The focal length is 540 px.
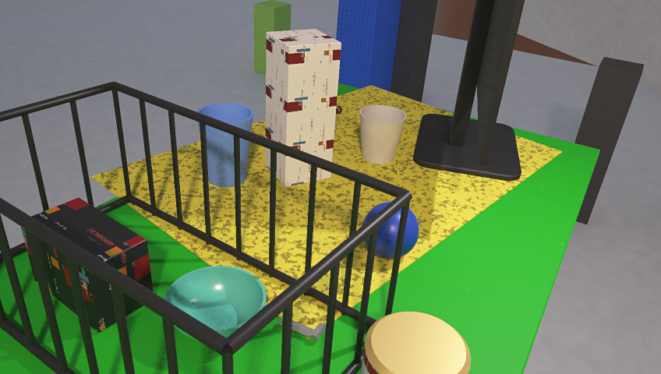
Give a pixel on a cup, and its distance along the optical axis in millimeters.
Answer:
(380, 133), 820 millimeters

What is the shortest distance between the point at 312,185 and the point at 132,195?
1.021 ft

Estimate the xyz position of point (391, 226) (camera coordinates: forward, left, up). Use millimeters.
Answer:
(601, -68, -44)

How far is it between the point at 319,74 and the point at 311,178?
250mm

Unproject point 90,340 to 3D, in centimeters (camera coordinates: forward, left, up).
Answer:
(40.2, 17.8, -11.5)

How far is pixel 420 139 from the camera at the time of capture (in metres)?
0.926

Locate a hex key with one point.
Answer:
(307, 330)

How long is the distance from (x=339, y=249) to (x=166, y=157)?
1.736ft

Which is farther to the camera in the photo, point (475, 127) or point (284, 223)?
point (475, 127)

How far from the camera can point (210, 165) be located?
2.442 feet

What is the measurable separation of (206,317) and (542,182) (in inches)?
22.18

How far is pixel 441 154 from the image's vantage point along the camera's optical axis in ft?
2.880

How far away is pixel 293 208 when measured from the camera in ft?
2.375

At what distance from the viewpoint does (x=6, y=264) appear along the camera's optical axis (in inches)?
17.02

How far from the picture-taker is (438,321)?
1.305 feet

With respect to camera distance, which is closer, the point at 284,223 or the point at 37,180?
the point at 37,180

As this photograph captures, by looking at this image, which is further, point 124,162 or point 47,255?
point 124,162

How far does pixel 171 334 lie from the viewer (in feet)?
1.061

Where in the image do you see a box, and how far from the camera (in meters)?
(101, 245), 0.503 meters

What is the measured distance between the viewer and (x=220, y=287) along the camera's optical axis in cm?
55.8
